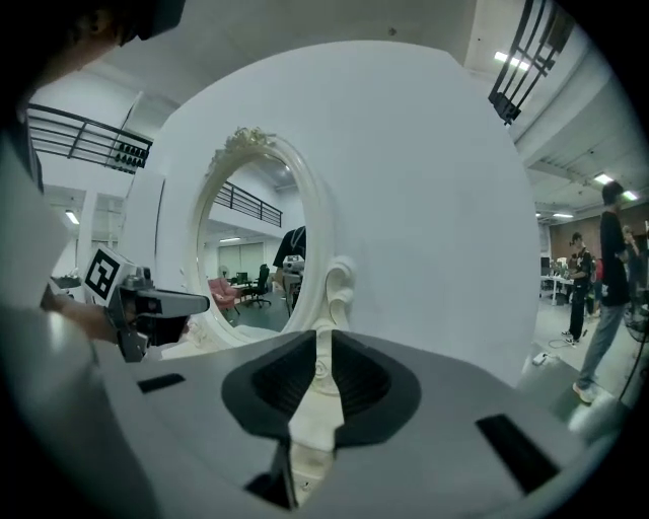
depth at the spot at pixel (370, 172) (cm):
29.0
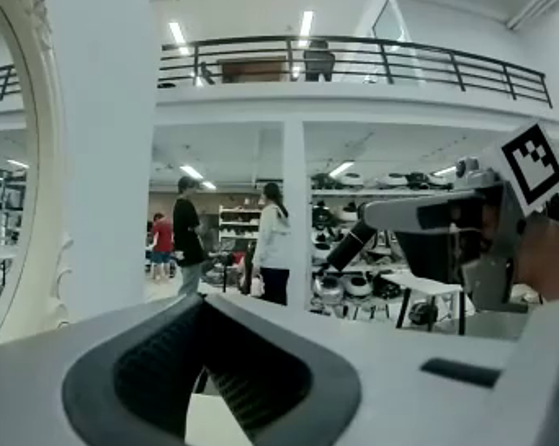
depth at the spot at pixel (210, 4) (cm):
317.9
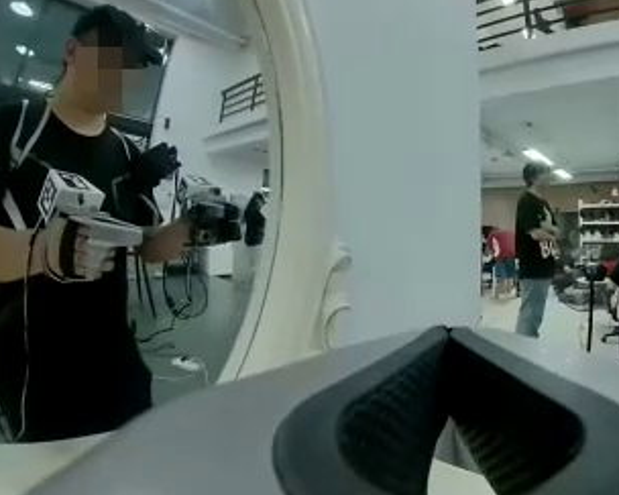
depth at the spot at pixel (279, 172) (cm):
34.6
